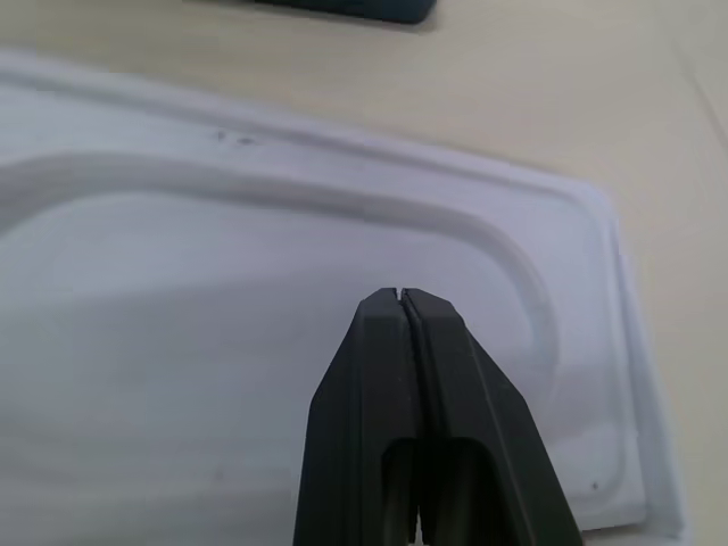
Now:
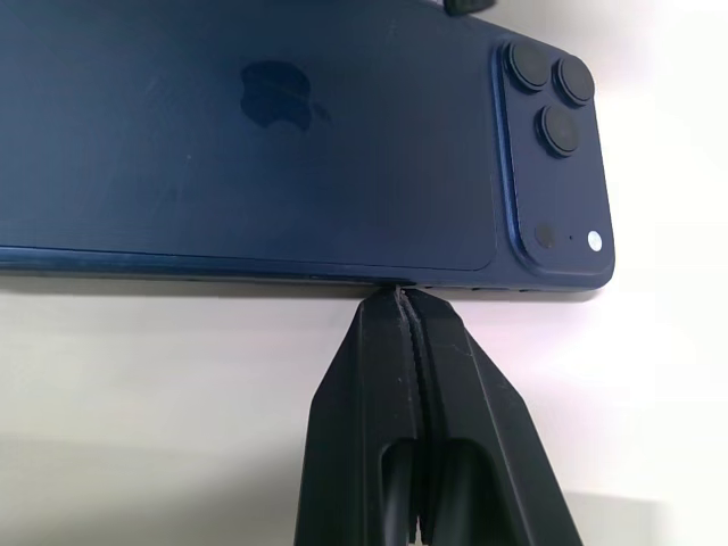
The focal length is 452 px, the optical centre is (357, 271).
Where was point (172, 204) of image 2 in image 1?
out of view
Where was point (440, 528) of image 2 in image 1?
on the gripper
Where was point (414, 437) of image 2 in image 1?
on the gripper
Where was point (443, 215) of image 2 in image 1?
out of view
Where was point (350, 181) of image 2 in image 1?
out of view
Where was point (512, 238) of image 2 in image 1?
out of view
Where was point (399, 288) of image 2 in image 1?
on the gripper
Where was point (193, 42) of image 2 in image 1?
out of view
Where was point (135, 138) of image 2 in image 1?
out of view
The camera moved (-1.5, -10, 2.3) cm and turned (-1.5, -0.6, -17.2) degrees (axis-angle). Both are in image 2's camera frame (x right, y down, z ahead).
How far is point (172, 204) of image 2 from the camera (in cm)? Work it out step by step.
In image 1: out of view, so can't triangulate
Depth by eye ≈ 7.9 cm
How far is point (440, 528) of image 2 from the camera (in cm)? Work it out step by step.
In image 1: it moves with the camera, so can't triangulate
Depth by eye ≈ 6.1 cm
